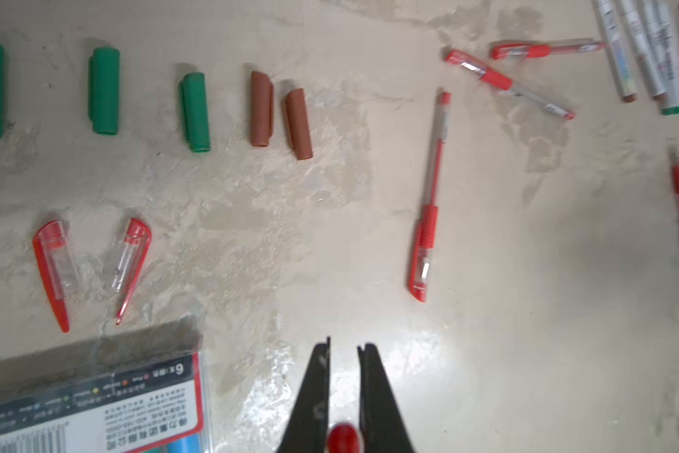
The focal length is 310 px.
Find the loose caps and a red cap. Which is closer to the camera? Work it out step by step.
Loose caps: at (105, 91), depth ≈ 16.7 cm
Red cap: at (343, 445), depth ≈ 7.7 cm
Depths: 7.7 < 16.7
Closer: red cap
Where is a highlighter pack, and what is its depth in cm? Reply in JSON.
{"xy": [85, 413], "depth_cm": 14.7}
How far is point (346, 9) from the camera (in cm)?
22.9
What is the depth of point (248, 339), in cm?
19.0
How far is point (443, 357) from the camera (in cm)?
23.8
